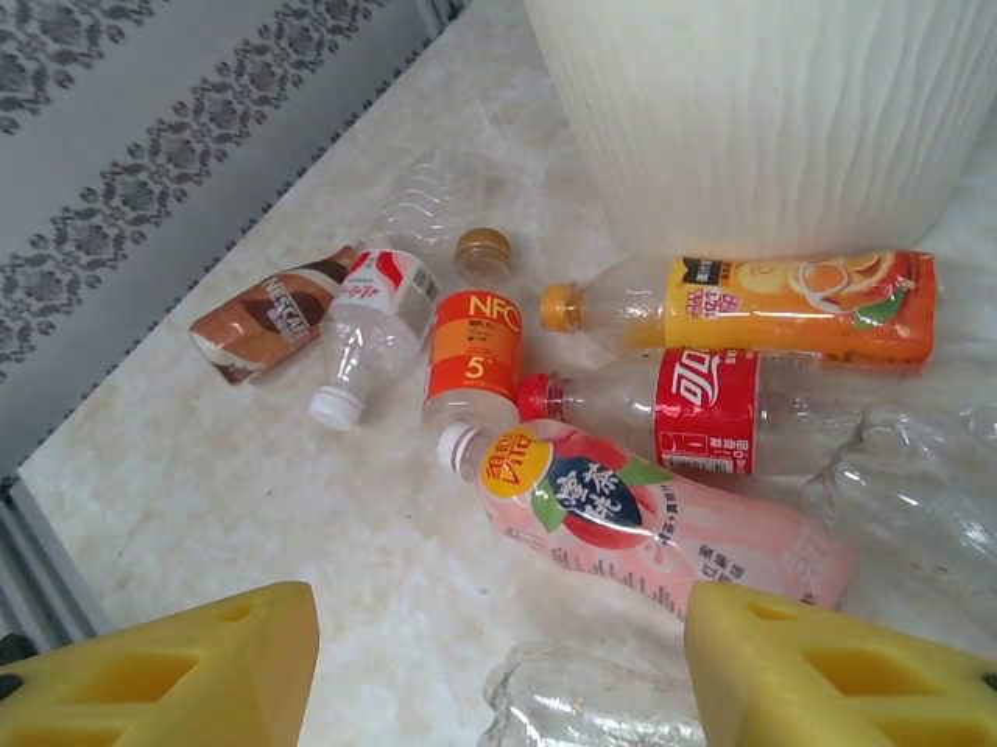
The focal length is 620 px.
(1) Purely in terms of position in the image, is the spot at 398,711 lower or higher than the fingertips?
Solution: lower
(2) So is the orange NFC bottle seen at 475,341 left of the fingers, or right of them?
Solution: left
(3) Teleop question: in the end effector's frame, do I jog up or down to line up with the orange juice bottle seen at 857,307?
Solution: down
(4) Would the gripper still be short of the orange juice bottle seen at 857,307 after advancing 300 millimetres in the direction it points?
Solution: no
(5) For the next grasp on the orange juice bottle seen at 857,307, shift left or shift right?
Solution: right
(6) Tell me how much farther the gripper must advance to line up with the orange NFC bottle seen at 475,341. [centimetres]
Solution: 26.5 centimetres
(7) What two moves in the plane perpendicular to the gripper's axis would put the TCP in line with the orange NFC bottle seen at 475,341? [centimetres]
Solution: left: 1.3 centimetres, then down: 6.4 centimetres
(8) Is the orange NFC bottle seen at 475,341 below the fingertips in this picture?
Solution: no
